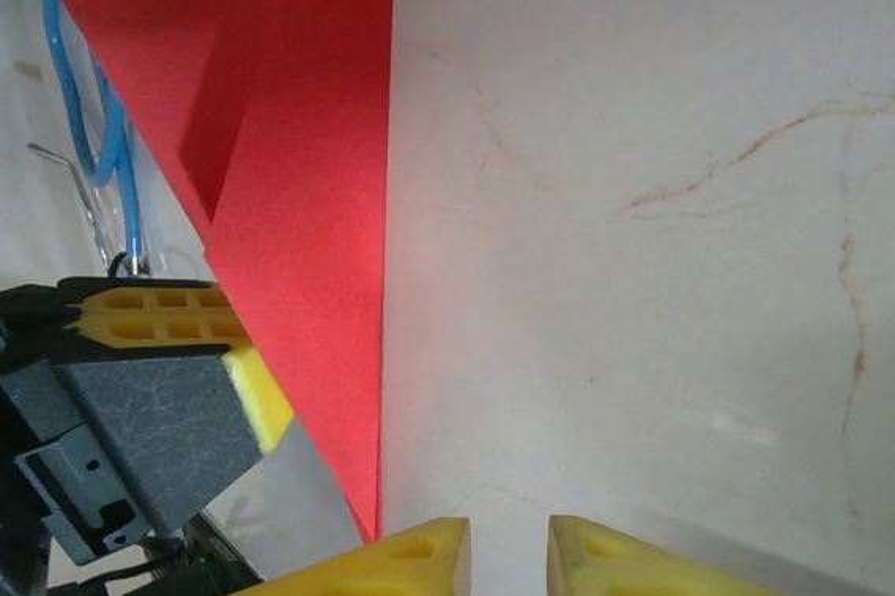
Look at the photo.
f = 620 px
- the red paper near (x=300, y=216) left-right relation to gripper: Left
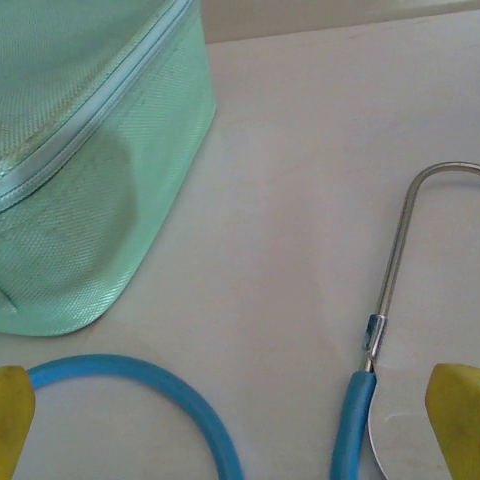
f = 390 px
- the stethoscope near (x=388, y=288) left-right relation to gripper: Right
